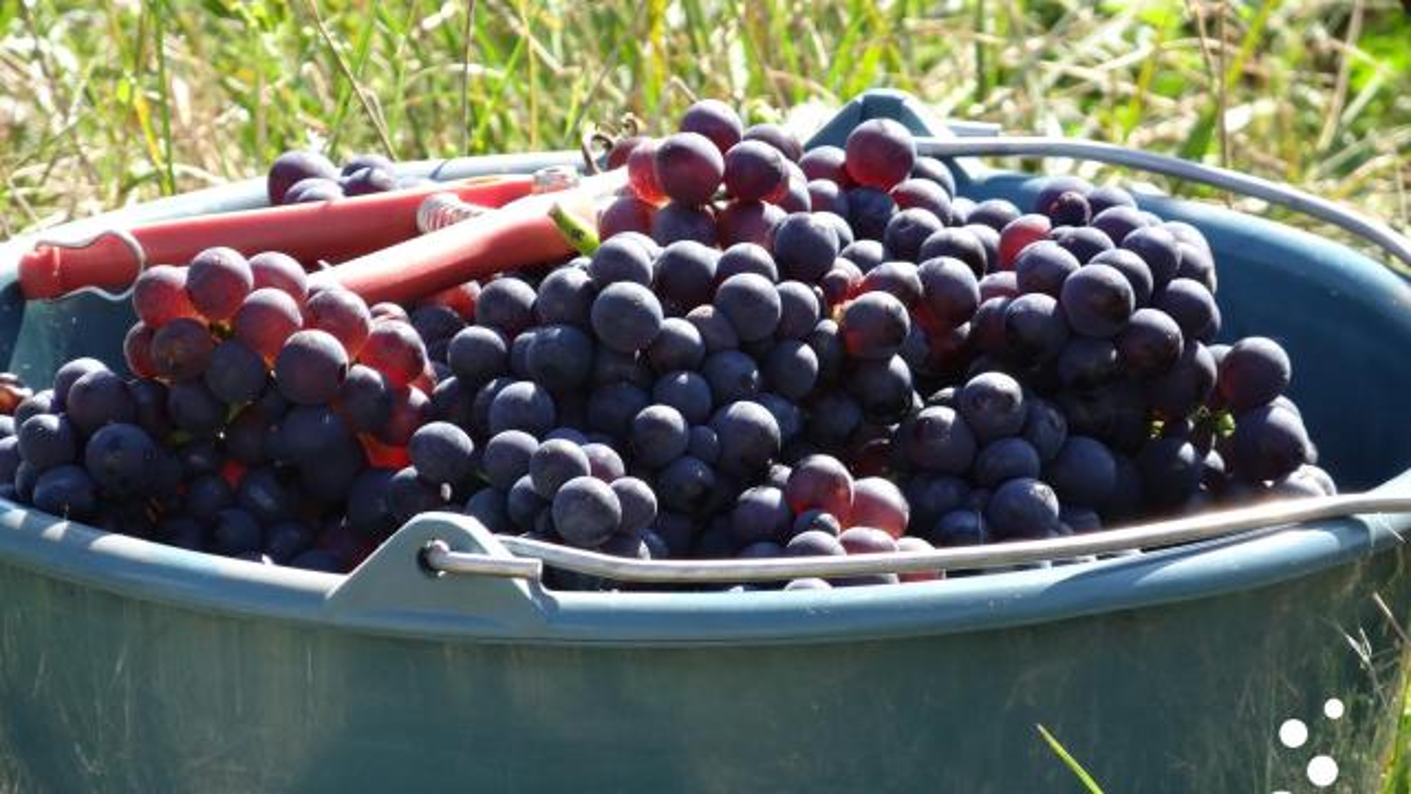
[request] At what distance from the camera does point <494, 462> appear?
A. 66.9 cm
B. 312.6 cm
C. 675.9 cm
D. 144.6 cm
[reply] A. 66.9 cm
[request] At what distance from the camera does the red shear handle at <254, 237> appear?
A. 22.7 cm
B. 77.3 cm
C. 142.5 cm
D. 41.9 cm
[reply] B. 77.3 cm
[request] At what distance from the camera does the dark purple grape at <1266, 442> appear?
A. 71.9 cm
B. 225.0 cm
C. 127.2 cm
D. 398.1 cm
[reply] A. 71.9 cm
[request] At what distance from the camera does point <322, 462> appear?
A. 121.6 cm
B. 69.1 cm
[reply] B. 69.1 cm
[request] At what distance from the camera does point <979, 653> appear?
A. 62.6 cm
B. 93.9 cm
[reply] A. 62.6 cm
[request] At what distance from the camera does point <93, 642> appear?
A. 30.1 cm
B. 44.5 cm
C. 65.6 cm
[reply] C. 65.6 cm
